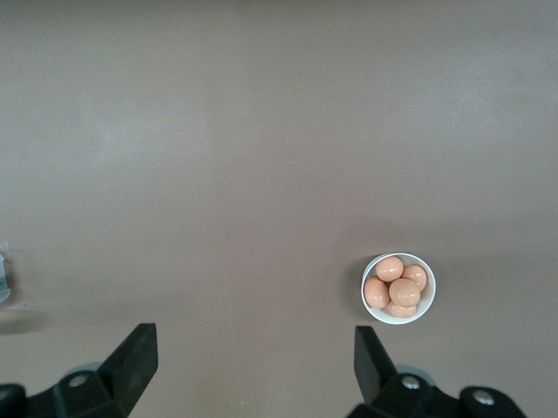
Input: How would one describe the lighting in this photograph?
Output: Soft and somewhat dim
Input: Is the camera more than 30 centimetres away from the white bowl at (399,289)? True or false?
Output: True
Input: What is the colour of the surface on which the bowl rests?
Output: Greyish beige
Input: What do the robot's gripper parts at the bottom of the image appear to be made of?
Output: They appear to be made of black plastic or coated metal, with metallic fasteners.
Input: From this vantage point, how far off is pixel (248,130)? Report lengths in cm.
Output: Maybe 54.9 centimetres.
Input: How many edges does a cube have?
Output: Twelve edges
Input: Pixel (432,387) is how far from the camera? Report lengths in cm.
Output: Roughly 10.2 centimetres.
